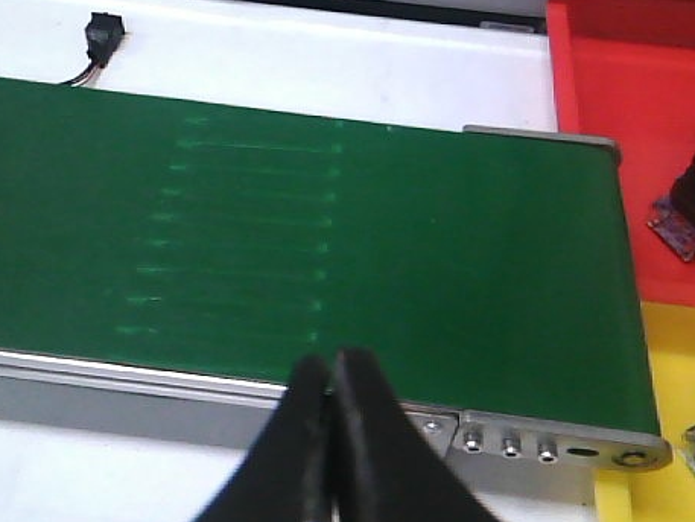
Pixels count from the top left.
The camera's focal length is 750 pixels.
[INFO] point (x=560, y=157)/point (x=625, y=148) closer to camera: Point (x=560, y=157)
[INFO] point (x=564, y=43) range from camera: 0.477 meters
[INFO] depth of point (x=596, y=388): 0.301 meters
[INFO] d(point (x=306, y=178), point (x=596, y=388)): 0.154 meters
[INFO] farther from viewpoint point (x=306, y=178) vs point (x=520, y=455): Point (x=306, y=178)
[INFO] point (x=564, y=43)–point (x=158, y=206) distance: 0.289 meters
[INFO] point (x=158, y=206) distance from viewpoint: 0.336 meters
